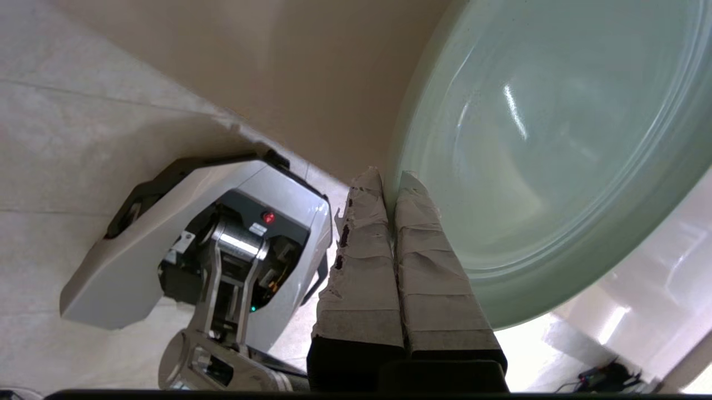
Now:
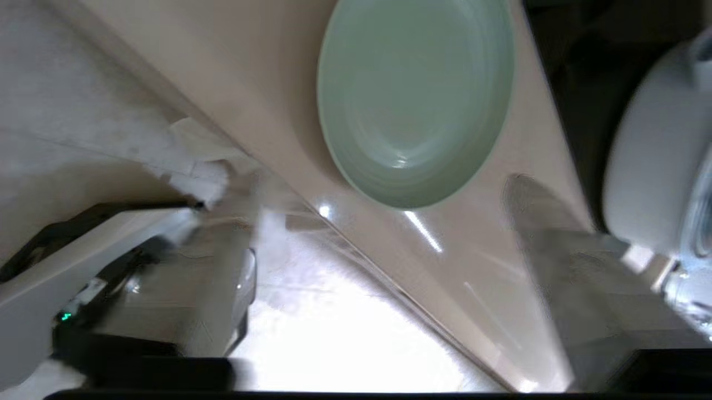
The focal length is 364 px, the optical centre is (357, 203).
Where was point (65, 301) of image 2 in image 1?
[164, 252]
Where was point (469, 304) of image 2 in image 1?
hidden
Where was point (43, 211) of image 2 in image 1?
[134, 169]
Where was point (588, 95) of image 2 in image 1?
out of view
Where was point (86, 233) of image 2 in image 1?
[170, 191]
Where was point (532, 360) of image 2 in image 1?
[648, 327]
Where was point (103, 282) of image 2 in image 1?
[192, 234]
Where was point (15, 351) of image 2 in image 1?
[135, 294]
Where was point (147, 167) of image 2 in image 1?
[216, 118]
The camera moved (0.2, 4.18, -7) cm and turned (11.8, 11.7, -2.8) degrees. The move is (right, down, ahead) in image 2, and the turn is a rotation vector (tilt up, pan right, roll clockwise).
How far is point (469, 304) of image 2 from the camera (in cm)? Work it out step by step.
Match in image 1: hidden, so can't triangulate
Depth ≈ 44.3 cm
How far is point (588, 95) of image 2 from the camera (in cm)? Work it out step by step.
Match in image 1: out of view, so can't triangulate
Depth ≈ 44.1 cm
